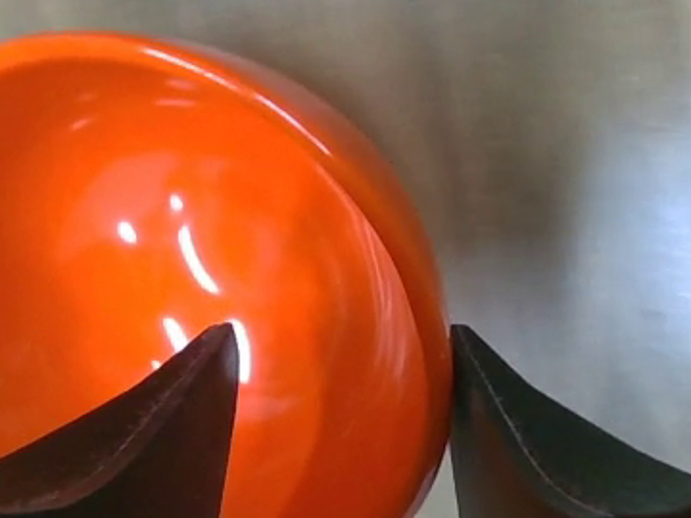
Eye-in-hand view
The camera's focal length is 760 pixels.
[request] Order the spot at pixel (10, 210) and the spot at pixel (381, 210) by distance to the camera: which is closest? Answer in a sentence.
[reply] The closer one is the spot at pixel (381, 210).
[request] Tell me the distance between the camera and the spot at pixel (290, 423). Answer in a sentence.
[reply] The camera is 16.9 centimetres from the spot at pixel (290, 423).
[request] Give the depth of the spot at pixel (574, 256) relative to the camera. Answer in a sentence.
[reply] The camera is 16.4 centimetres from the spot at pixel (574, 256).
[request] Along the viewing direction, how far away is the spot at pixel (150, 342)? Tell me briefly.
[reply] Approximately 17.3 centimetres.
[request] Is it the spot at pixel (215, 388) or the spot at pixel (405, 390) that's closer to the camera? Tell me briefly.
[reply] The spot at pixel (215, 388), by the look of it.
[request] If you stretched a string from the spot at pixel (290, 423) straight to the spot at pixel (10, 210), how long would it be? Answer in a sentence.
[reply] They're about 7.4 centimetres apart.
